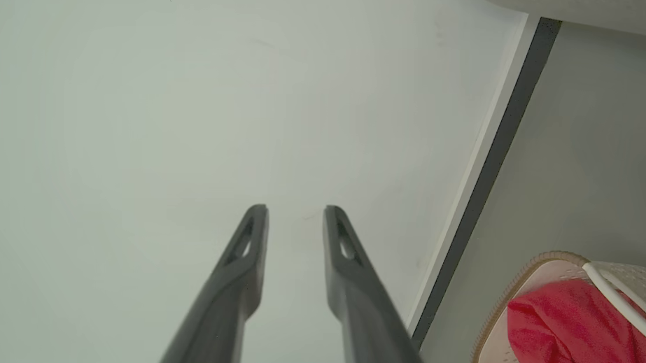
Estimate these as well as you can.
Where along the depth axis is the surface at (137, 319), counting from the camera in m? Approximately 0.759 m
For my depth test, please say which of the surface at (633, 342) and the surface at (117, 339) is the farther object. The surface at (117, 339)
Depth estimate for the surface at (225, 111), please. Give it in m. Approximately 0.556 m
Order the surface at (190, 190) and the surface at (23, 360) by distance to the camera: which is closest? The surface at (190, 190)
Between the surface at (190, 190) and the surface at (633, 342), how far is it in m? Approximately 0.650 m
Range to the surface at (108, 299) in m? Approximately 0.717 m
The surface at (108, 299) from the surface at (225, 111), distance in m? Approximately 0.524 m
